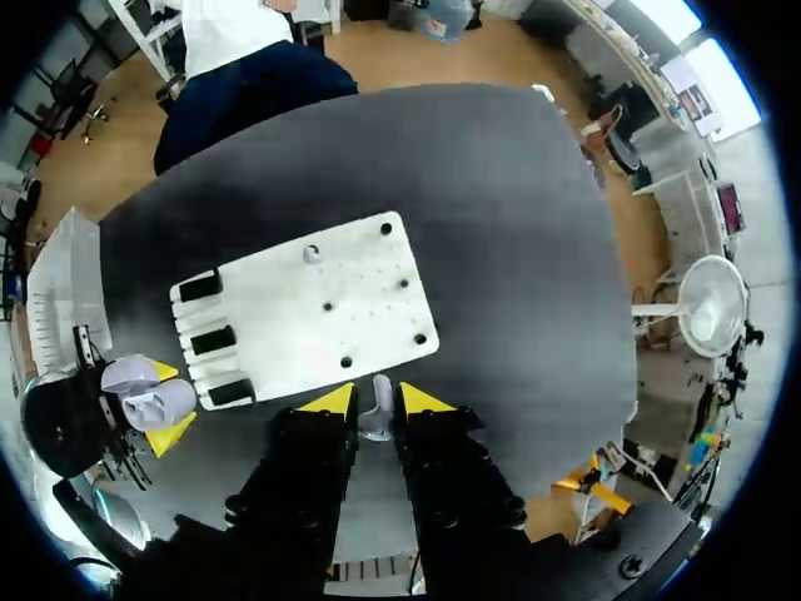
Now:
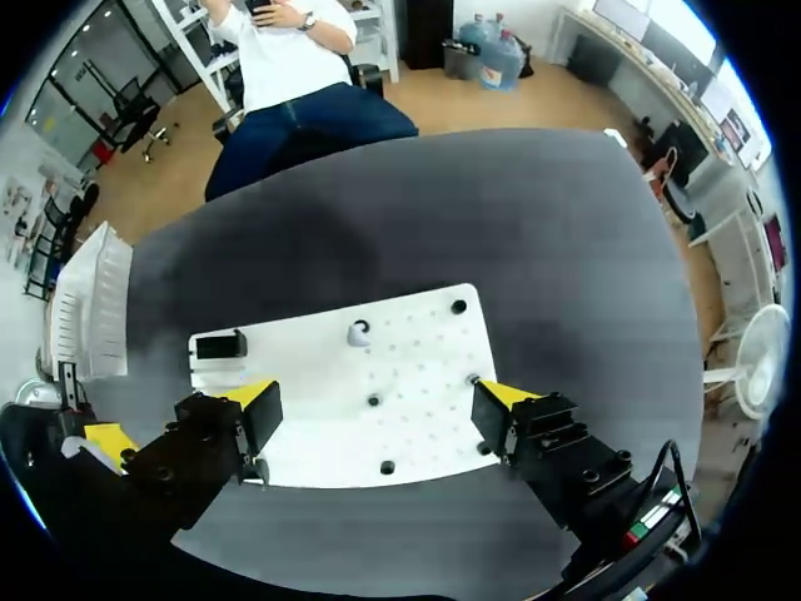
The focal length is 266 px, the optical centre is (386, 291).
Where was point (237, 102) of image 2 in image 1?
[176, 67]
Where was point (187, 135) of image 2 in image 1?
[125, 108]
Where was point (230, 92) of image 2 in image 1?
[169, 57]
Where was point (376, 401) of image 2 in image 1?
[329, 306]
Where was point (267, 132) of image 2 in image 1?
[210, 95]
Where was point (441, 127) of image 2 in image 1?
[380, 81]
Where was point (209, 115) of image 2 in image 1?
[148, 84]
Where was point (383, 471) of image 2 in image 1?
[343, 364]
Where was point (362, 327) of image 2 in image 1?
[313, 250]
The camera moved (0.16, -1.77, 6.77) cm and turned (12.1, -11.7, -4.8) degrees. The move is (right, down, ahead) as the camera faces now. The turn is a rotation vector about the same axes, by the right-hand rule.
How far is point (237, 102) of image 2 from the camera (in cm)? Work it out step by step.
In image 1: (176, 67)
Lens distortion: too large to triangulate
Estimated depth ≈ 123.1 cm
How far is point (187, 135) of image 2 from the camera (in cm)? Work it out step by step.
In image 1: (125, 108)
Lens distortion: too large to triangulate
Estimated depth ≈ 156.9 cm
